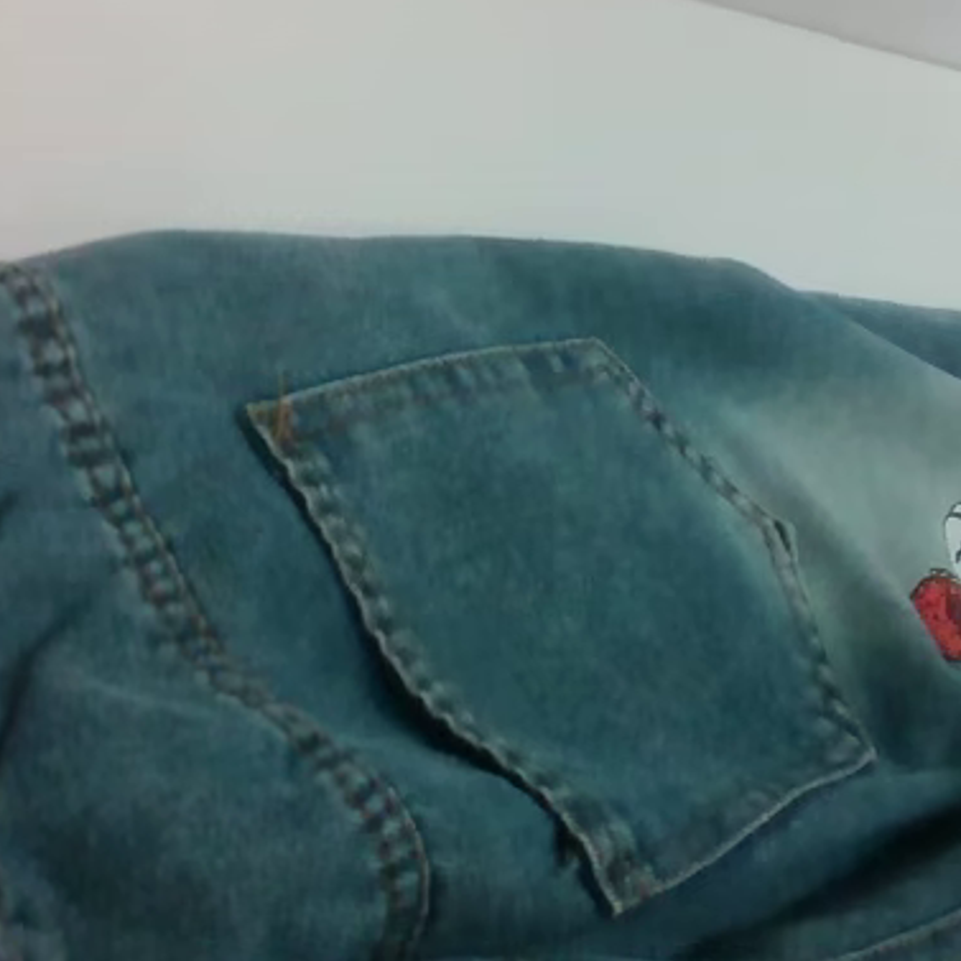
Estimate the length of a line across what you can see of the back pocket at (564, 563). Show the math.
Actual span ≈ 11.4 cm
Endpoints: (435, 361), (740, 837)
Apparent span = sqrt((740 - 435)^2 + (837 - 361)^2) = 565 px
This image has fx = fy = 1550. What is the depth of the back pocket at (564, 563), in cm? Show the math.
Distance = focal length * actual span / apparent span = 1550 * 11.4 / 565 = 31.3 cm
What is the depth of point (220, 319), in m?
0.28
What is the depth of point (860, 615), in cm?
36.2
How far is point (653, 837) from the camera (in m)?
0.27
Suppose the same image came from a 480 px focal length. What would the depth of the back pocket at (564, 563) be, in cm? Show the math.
Distance = focal length * actual span / apparent span = 480 * 11.4 / 565 = 9.7 cm
